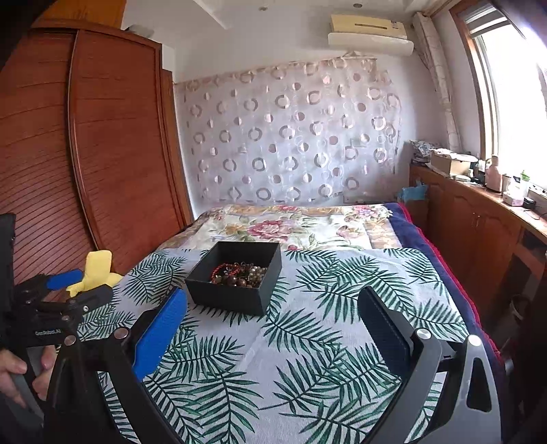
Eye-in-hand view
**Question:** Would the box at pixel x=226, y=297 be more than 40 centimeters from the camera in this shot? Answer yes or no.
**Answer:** no

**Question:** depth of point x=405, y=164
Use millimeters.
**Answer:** approx. 1813 millimeters

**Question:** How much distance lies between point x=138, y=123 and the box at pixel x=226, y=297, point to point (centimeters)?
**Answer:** approx. 122.2 centimeters

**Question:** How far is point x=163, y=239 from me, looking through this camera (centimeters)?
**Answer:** approx. 125.5 centimeters

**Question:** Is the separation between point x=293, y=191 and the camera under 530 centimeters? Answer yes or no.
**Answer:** yes

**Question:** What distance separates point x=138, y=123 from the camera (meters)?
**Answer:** approx. 0.946 meters

